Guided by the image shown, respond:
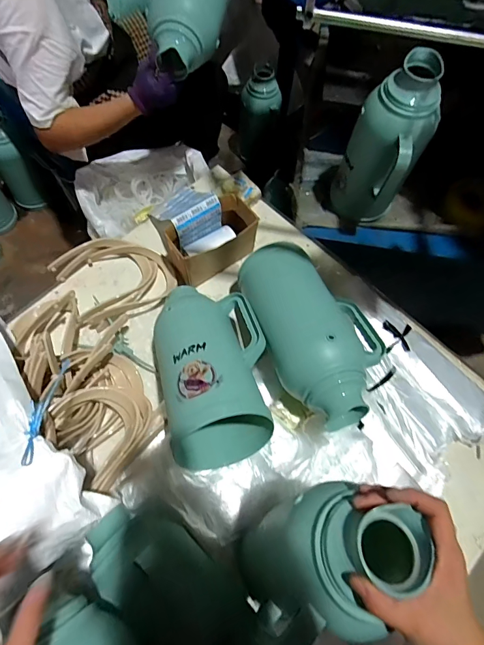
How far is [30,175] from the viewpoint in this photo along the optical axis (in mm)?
1341

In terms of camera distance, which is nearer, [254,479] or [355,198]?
[254,479]

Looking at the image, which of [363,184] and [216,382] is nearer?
[216,382]

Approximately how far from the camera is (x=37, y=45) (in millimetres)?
762

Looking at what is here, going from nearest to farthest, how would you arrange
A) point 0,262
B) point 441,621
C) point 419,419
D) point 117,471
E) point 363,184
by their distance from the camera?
point 441,621 < point 117,471 < point 419,419 < point 363,184 < point 0,262

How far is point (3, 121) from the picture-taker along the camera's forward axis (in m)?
1.180

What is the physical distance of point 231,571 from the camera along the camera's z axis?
0.602 metres

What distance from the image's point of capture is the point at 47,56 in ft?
2.547

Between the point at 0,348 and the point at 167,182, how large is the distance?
75.7 centimetres

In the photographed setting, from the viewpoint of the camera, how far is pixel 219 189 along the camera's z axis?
3.073 feet

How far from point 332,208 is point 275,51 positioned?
0.947 metres

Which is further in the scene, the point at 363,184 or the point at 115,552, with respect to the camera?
the point at 363,184

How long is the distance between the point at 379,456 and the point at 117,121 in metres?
0.915

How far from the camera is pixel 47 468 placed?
1.568ft

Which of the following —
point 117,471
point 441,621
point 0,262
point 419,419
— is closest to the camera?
point 441,621

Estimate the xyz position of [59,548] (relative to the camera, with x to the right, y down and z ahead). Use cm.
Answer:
(-23.1, 28.7, 47.2)

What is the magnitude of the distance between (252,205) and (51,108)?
0.497 metres

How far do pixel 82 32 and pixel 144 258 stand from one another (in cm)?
53.4

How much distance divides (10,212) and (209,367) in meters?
1.331

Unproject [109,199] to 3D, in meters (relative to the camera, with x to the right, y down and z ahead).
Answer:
(-0.399, -0.372, 1.122)

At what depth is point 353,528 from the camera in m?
0.358

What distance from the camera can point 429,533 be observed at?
339 mm

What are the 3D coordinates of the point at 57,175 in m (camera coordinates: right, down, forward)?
(-0.627, -0.499, 1.265)
